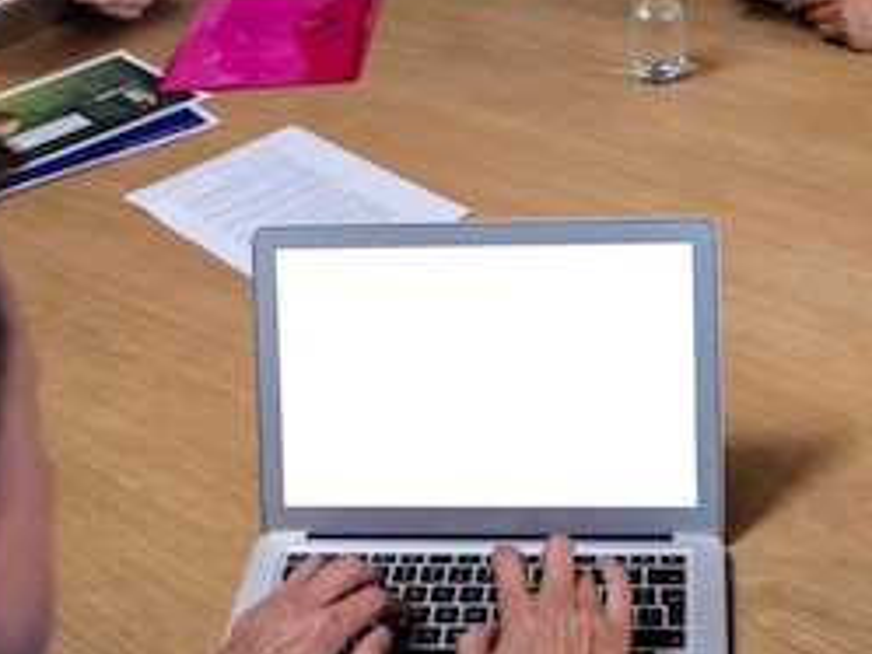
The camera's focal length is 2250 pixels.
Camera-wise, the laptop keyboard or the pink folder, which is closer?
the laptop keyboard
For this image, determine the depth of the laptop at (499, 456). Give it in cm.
167 cm
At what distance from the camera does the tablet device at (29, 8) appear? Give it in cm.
248 cm
